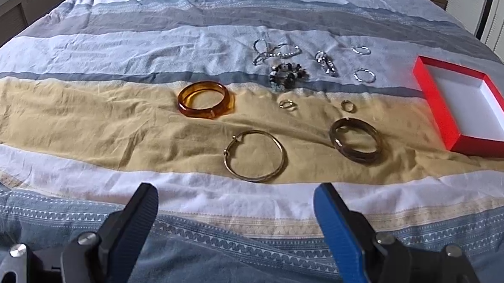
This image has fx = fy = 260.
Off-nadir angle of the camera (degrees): 41
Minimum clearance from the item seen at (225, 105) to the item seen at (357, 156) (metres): 0.137
